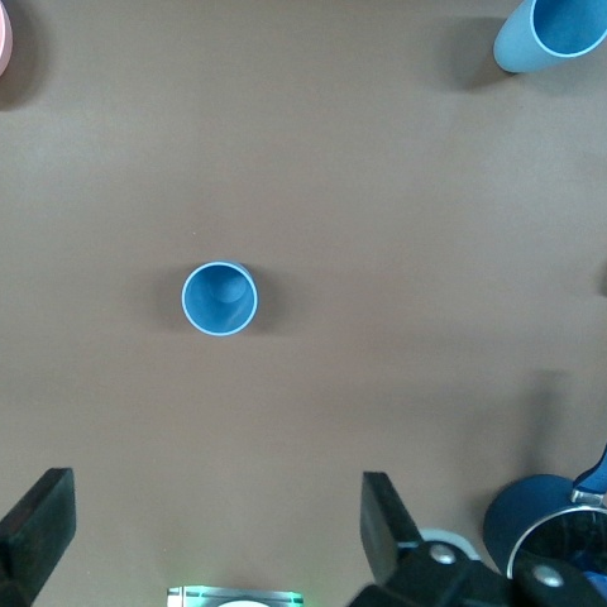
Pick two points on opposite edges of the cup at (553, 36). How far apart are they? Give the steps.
Physical size ≈ 10.2 cm
Opposite edges: (497, 36), (606, 36)
Size in the image = 606 - 497 = 109 px
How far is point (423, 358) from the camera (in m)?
0.629
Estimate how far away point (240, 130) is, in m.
0.574
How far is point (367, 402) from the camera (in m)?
0.643
